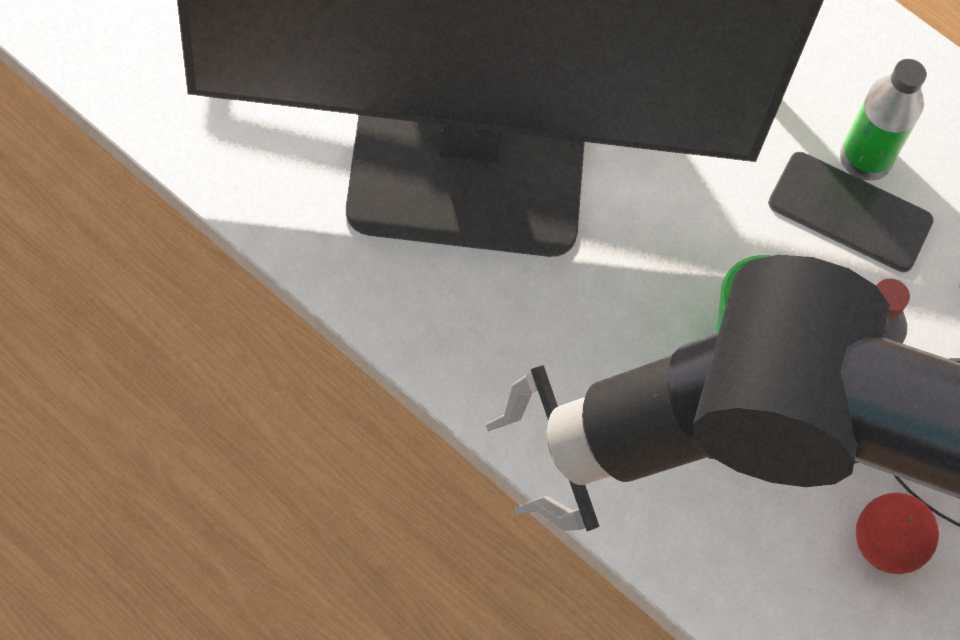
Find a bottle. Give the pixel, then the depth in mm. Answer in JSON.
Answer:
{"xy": [884, 121], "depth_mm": 1708}

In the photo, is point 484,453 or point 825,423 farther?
point 484,453

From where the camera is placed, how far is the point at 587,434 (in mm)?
1255

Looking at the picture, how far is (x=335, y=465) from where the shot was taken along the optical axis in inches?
95.31

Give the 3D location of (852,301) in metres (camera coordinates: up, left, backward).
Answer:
(0.012, -0.238, -1.177)

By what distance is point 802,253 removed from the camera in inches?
69.18

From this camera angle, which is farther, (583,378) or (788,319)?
(583,378)

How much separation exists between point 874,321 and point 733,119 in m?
0.488

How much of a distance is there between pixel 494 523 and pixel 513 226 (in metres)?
0.758

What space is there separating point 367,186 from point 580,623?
0.835 metres

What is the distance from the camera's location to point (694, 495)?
1.640m

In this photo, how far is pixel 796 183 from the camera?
1.781 m

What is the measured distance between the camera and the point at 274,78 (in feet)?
5.402

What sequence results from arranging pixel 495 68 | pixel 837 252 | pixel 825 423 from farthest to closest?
pixel 837 252 → pixel 495 68 → pixel 825 423

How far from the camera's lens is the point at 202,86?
65.70 inches

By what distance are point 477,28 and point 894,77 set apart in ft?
1.313

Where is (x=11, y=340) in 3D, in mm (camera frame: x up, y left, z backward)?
(-27, 626, -2461)

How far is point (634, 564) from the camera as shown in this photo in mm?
1608
